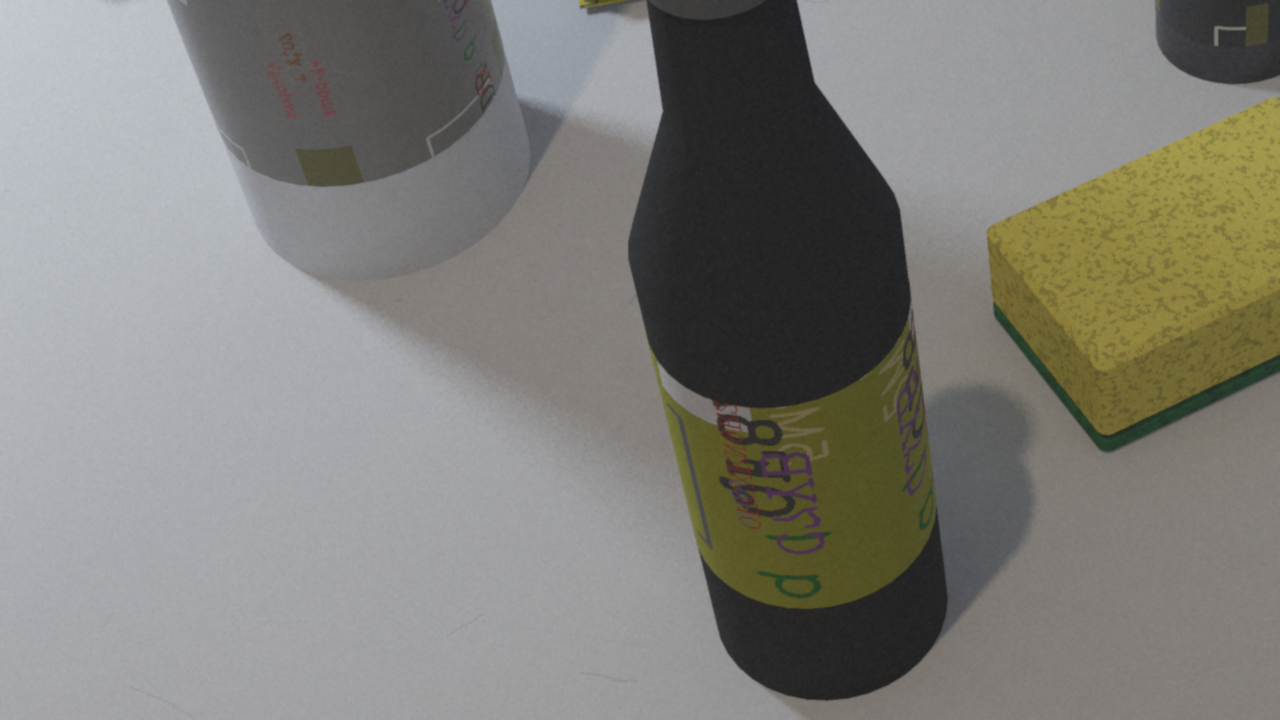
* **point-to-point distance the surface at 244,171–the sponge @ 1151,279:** 26.4 centimeters
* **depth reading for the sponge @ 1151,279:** 66.6 centimeters
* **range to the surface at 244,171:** 75.0 centimeters
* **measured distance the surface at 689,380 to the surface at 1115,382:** 14.7 centimeters
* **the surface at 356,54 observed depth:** 69.8 centimeters
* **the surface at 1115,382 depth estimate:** 65.6 centimeters
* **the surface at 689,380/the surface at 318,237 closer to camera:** the surface at 689,380
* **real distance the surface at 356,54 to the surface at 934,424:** 18.6 centimeters
